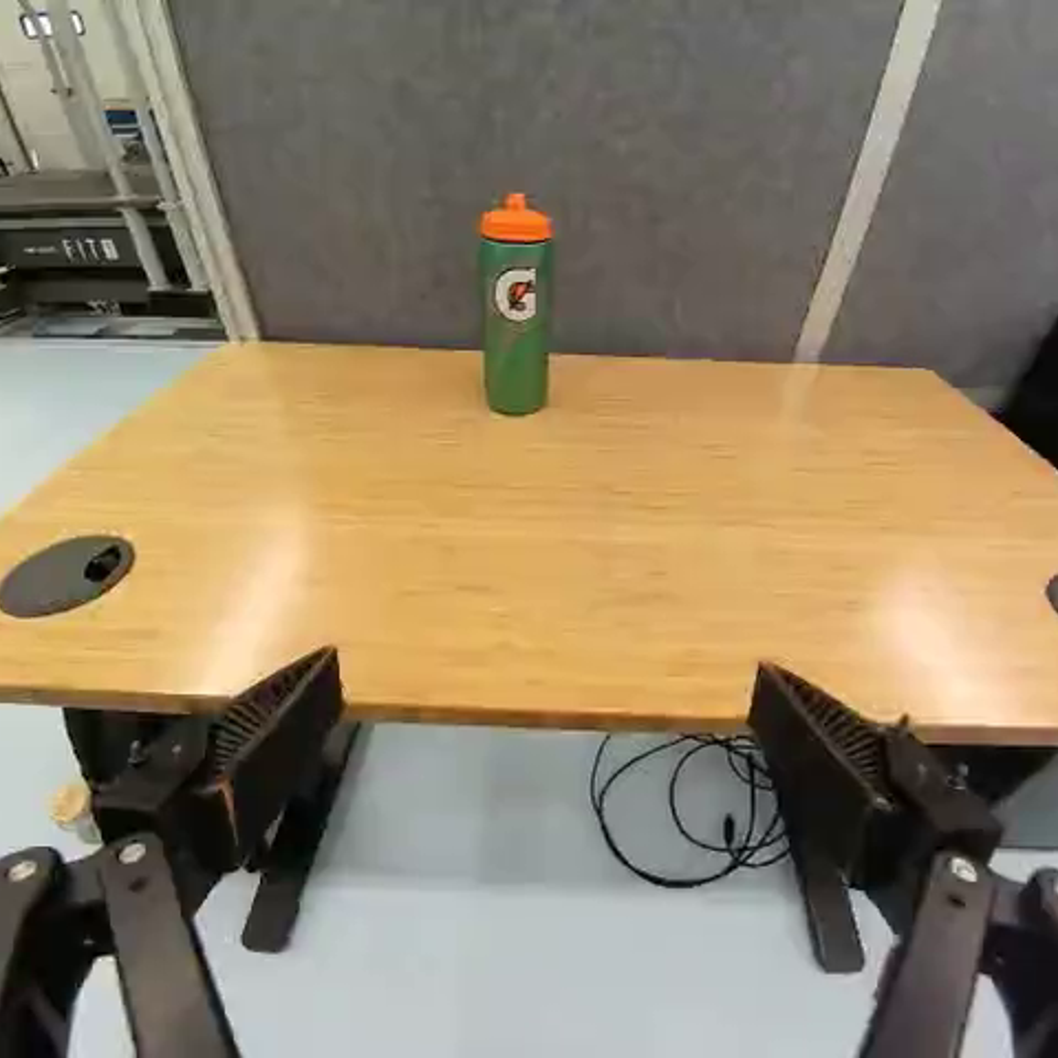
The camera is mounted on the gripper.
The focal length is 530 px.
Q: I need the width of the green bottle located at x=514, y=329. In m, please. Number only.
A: 0.069
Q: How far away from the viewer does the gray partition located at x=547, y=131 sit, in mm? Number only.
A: 634
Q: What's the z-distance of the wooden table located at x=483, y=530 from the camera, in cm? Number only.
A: 46.0
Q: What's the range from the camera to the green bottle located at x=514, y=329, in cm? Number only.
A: 56.0
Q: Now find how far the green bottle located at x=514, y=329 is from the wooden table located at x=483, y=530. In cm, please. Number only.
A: 24.1
